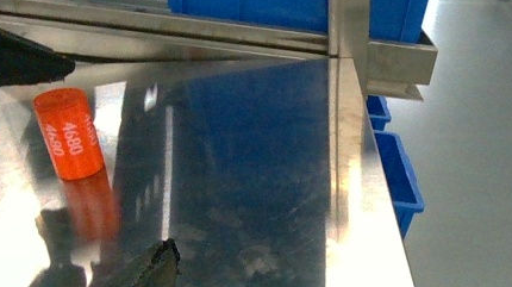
am i left of the round orange capacitor at (62, 111)
(Y/N)
N
Estimate how much forward motion is left before the fingertips draw even with the round orange capacitor at (62, 111). I need it in m. Reply in plain English.
That'd be 0.320 m.
